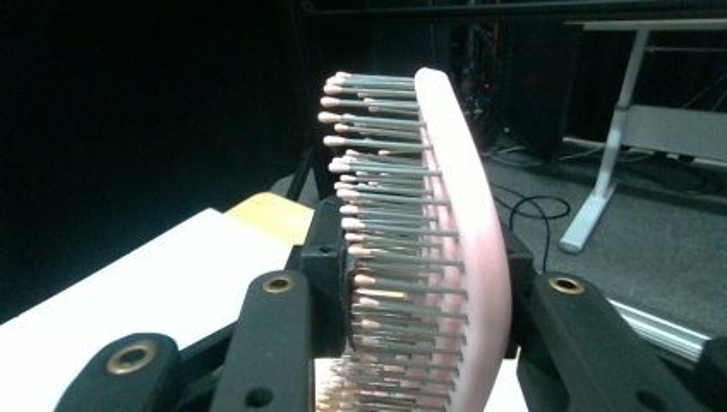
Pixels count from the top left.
Q: From this vantage point, how far off is the spot at (371, 285) in cm?
A: 8.3 centimetres
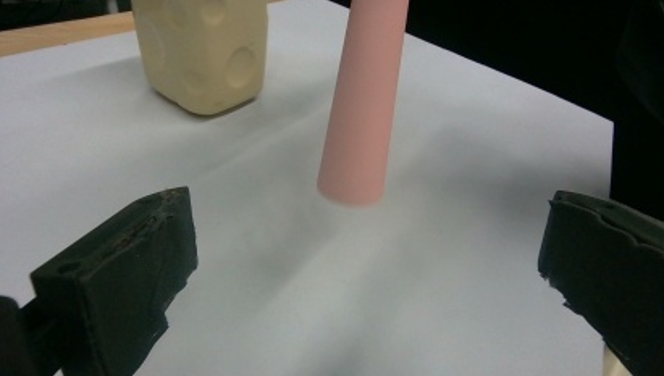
Q: From this vantage point, how far off is the spot at (304, 239) in cm?
A: 22.7 centimetres
